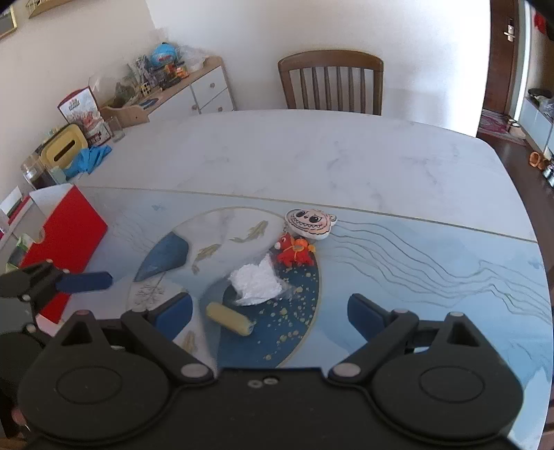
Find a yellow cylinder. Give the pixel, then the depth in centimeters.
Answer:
(230, 318), 23.8 centimeters

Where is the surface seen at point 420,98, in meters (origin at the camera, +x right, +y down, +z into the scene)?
(0.690, -0.635, 0.920)

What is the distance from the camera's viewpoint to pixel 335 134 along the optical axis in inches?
17.56

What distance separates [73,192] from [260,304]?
344 mm

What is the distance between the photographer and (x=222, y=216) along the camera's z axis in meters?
0.362

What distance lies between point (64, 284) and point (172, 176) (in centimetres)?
33.5

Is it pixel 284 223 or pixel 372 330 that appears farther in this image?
pixel 284 223

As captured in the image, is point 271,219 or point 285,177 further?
point 285,177

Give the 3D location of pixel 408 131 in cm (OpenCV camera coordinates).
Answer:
(26.4, -20.2, 41.9)

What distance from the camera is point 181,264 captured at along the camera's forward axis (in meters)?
0.320

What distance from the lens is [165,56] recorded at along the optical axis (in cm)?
97.2

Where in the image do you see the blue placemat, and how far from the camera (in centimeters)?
(432, 273), 24.3 centimeters

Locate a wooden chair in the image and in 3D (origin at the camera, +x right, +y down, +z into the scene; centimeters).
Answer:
[331,59], at (25.0, -73.5, 86.9)

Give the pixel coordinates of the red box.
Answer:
(61, 232)

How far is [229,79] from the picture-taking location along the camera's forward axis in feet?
3.788

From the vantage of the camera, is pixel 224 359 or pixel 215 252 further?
pixel 215 252

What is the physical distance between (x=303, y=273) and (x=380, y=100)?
99.4 centimetres

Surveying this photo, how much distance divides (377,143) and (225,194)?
276 mm

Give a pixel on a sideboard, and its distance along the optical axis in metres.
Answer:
(173, 93), 0.847 metres

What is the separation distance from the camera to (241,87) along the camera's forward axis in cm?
117.9

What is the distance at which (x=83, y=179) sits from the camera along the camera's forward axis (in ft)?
1.941

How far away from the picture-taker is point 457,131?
95.3 cm

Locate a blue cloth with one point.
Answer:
(90, 157)
